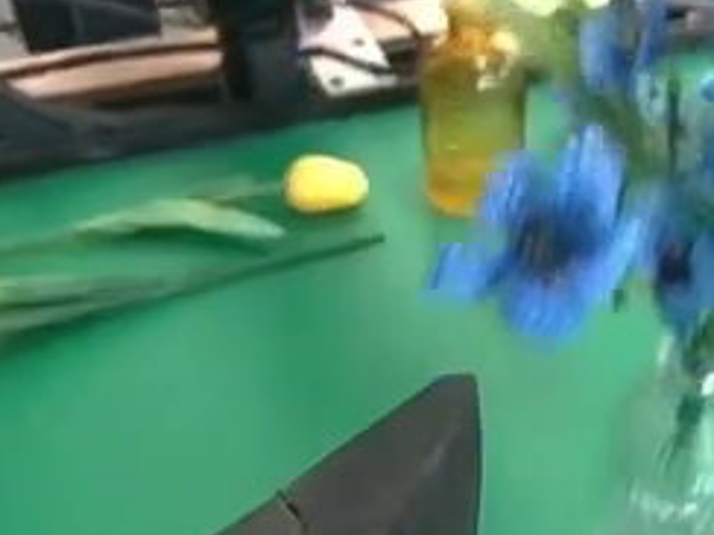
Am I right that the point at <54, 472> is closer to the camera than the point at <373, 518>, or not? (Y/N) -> N
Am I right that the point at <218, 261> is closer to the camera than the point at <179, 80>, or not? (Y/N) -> Y
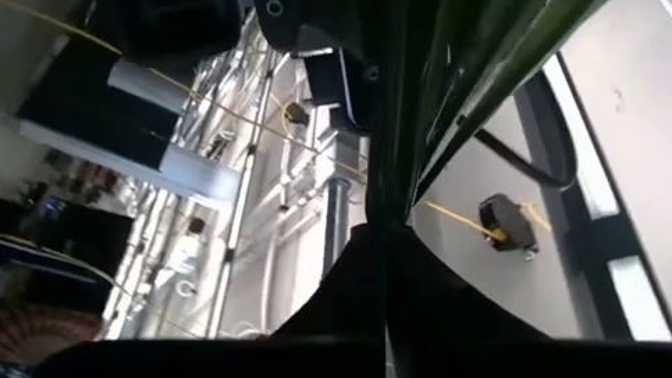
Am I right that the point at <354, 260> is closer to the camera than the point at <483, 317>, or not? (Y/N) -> N
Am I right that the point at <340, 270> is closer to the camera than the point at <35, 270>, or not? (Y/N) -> Y
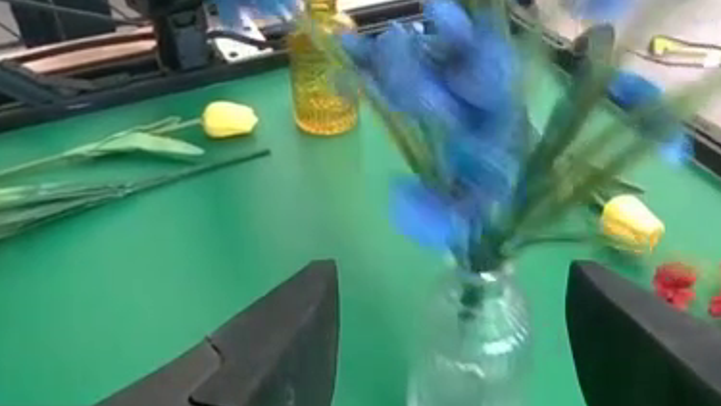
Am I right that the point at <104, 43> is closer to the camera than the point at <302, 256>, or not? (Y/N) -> N
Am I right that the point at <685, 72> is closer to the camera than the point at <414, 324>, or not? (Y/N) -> N
